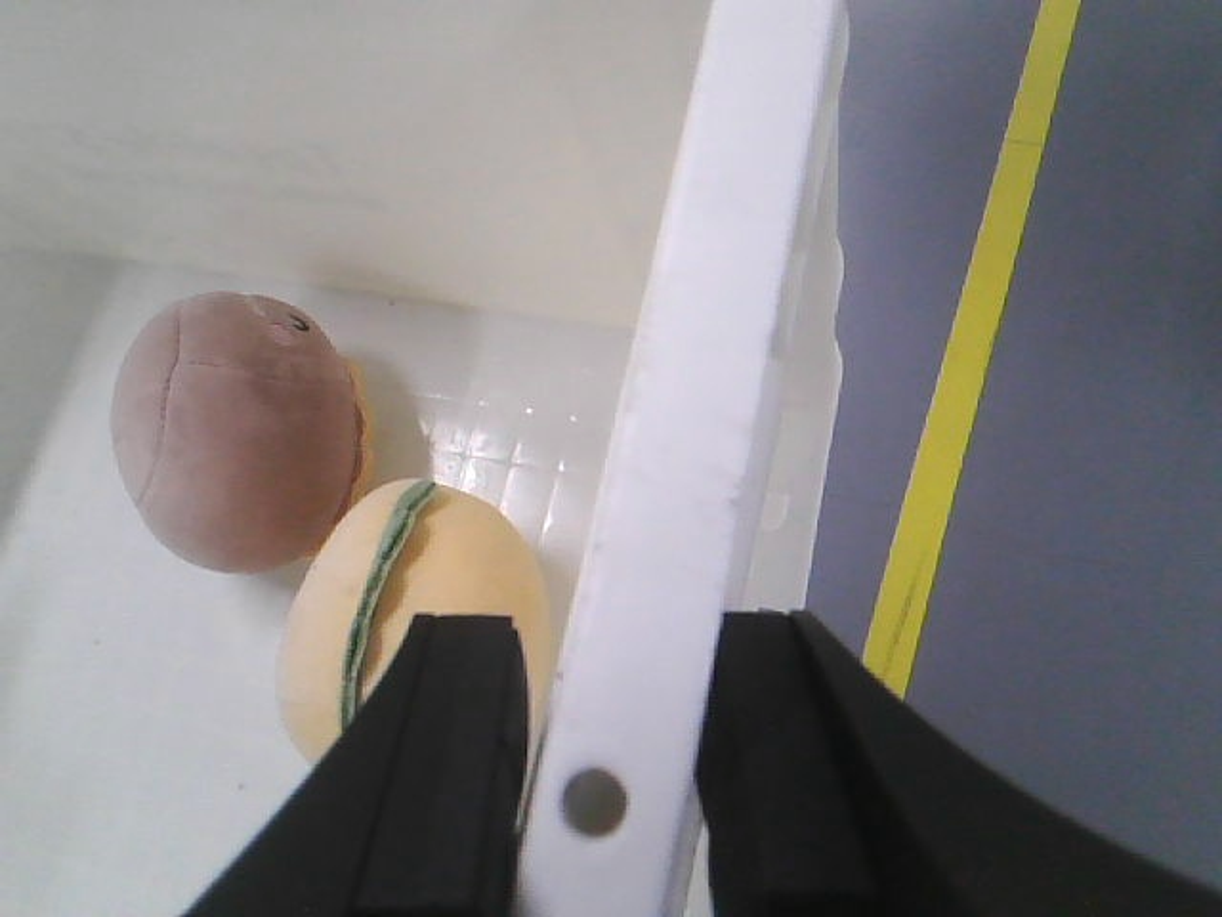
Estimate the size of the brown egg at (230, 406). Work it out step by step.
True span ≈ 9.2 cm
Endpoints: (203, 294), (271, 567)
Span in the image = √((271 − 203)² + (567 − 294)²) = 281 px
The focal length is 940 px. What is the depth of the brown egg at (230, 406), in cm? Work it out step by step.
Depth = focal length × true span ÷ span in the image = 940 × 9.2 ÷ 281 = 30.8 cm
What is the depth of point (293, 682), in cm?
27.3
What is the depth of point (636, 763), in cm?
8.9
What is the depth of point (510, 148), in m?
0.271
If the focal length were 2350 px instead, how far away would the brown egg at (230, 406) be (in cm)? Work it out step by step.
Depth = focal length × true span ÷ span in the image = 2350 × 9.2 ÷ 281 = 76.9 cm
